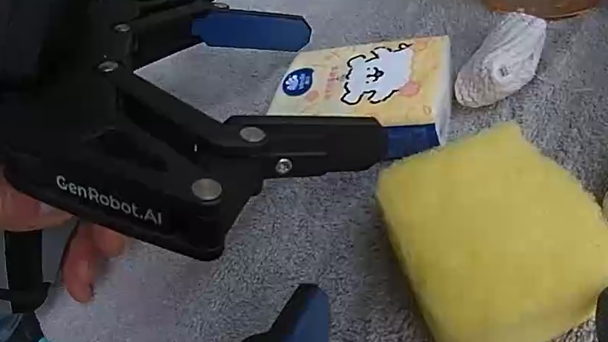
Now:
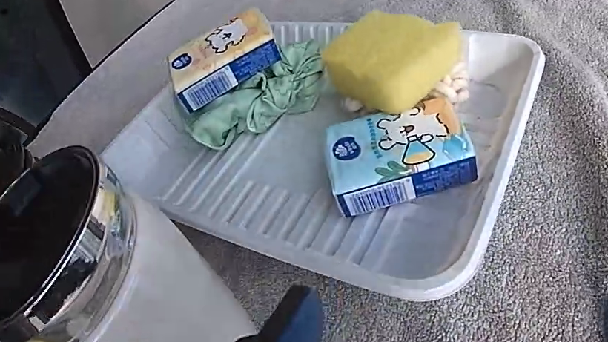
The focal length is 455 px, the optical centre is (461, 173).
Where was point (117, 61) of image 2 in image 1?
out of view
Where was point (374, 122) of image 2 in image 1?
out of view
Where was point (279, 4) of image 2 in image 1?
out of view
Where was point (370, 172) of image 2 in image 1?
out of view
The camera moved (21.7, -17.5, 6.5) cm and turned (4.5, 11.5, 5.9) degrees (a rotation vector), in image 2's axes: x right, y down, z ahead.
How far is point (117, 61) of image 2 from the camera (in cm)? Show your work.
Match in image 1: out of view, so can't triangulate
Estimated depth: about 42.3 cm
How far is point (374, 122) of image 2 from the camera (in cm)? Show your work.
Match in image 1: out of view, so can't triangulate
Estimated depth: about 24.6 cm
